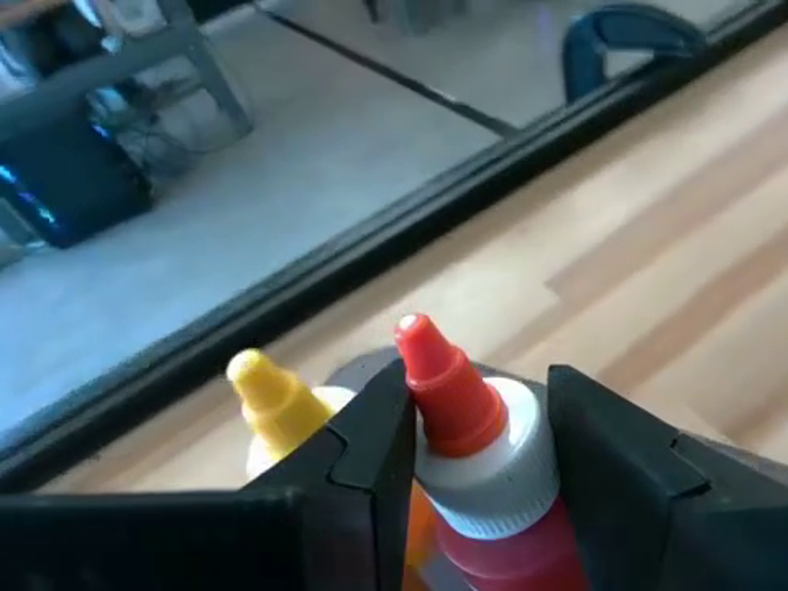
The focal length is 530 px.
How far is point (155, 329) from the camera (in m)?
1.702
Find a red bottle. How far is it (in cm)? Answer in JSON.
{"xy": [485, 460], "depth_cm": 8.9}
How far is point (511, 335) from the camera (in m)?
0.241
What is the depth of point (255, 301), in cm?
27.8
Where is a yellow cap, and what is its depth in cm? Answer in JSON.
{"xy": [284, 412], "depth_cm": 8.9}
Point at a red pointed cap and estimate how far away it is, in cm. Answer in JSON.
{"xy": [460, 403], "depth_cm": 8.9}
